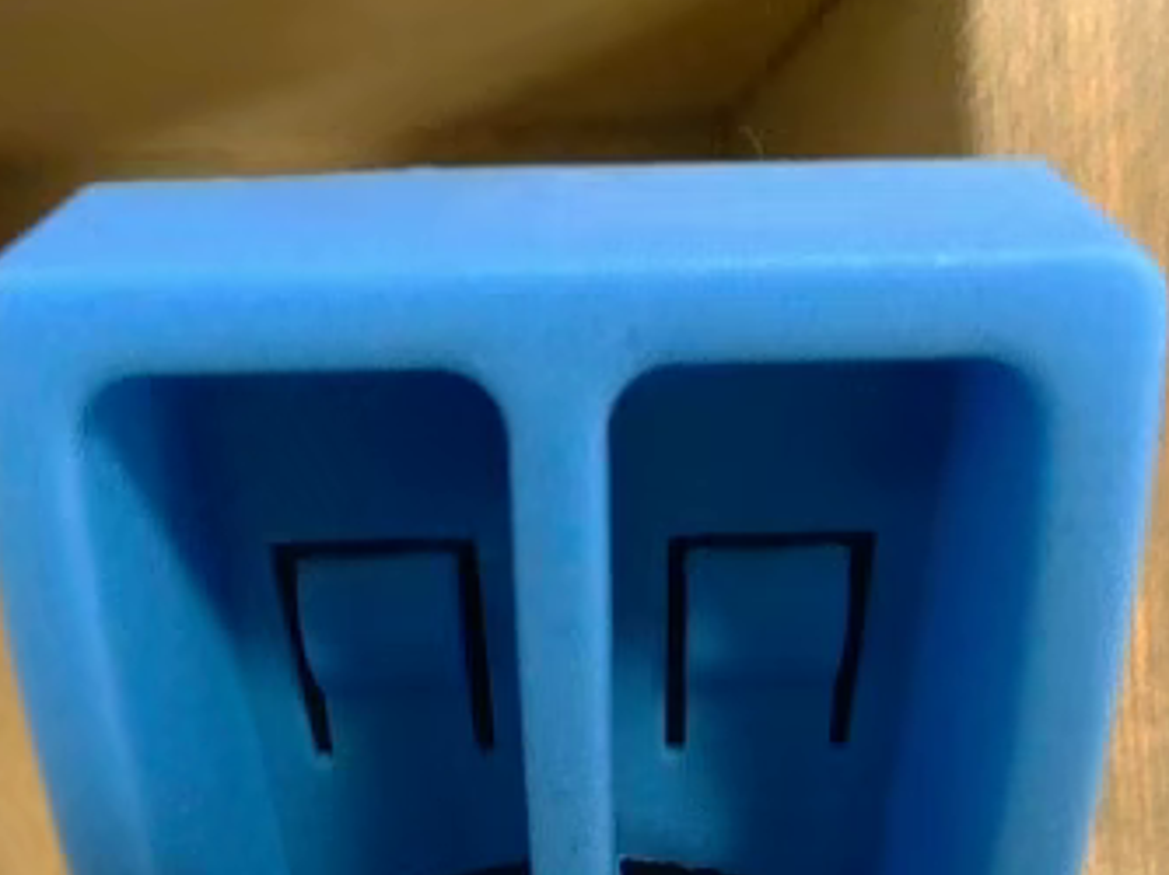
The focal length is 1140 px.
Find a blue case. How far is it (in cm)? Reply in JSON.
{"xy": [565, 495], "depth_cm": 5.1}
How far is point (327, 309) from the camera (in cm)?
4.9
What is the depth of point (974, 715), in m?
0.060
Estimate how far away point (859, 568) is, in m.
0.064
